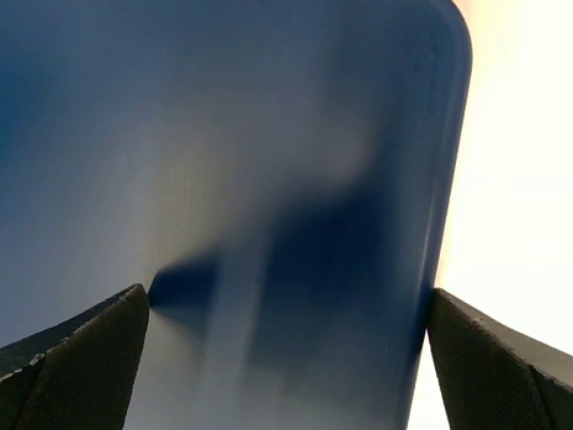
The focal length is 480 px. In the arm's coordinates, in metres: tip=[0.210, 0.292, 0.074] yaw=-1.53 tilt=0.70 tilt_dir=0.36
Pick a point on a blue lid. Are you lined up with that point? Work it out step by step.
Blue lid: pixel (231, 139)
Spot straight below the gripper: (284, 301)
Error right in the picture ≈ -0.014 m
Error up in the picture ≈ 0.049 m
Picture right, in the arm's axes = (cos(yaw), sin(yaw)) = (cos(-1.53), sin(-1.53)) = (0.041, -0.999)
Picture up, in the arm's axes = (-sin(yaw), cos(yaw)) = (0.999, 0.041)
Move = error right * picture right + error up * picture up = -0.014 * (0.041, -0.999) + 0.049 * (0.999, 0.041) = (0.048, 0.016) m
Goal = tip + move = (0.210, 0.292) + (0.048, 0.016) = (0.258, 0.308) m
Distance to move = sqrt(0.048^2 + 0.016^2) = 0.051 m
Lined up (within 0.02 m)? 0.051 >= 0.02, so no
